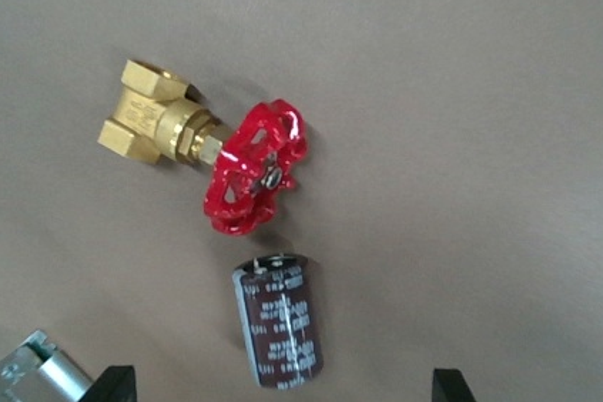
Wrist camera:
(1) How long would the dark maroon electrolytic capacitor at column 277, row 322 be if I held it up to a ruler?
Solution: ~52 millimetres
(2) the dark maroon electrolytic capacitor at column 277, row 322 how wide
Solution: ~28 millimetres
